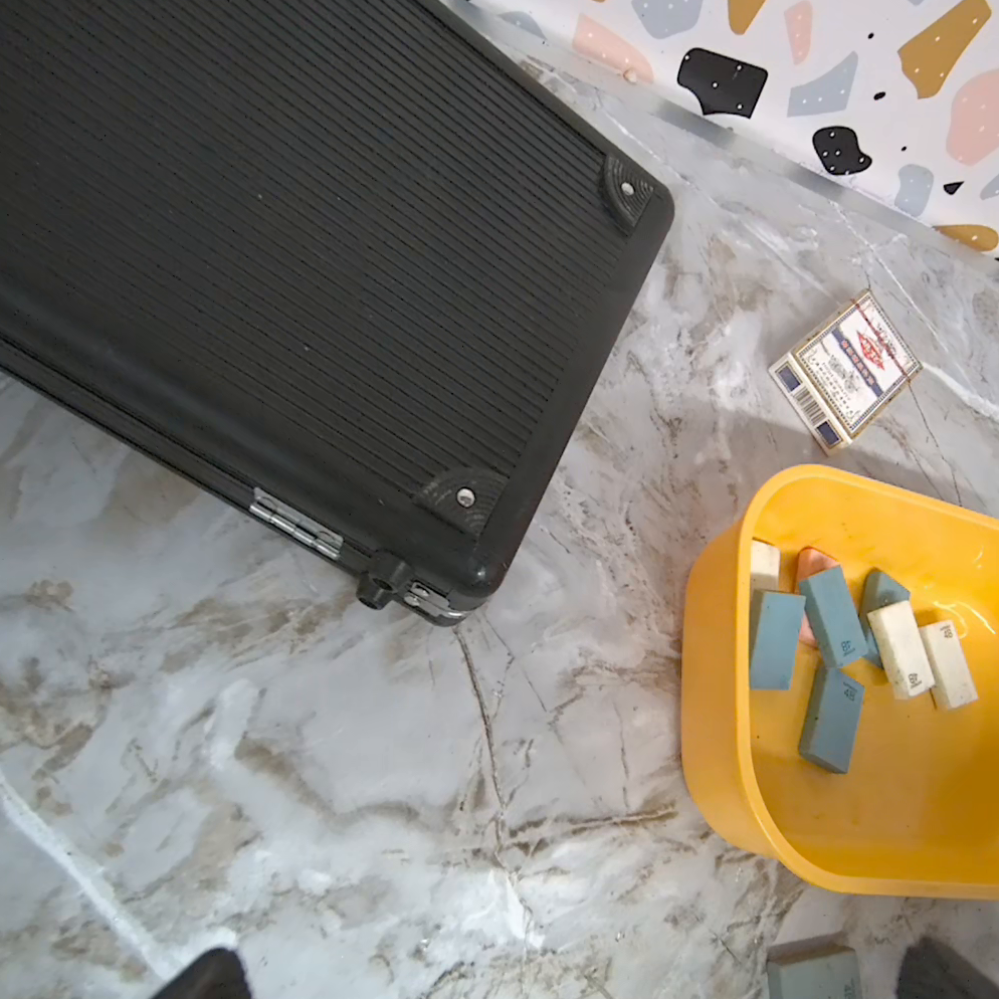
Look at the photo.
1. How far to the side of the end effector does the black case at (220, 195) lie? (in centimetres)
11.7 left
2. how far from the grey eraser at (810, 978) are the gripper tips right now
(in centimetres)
25.4
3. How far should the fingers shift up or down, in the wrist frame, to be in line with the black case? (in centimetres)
9.6 up
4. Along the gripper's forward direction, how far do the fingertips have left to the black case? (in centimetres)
19.4
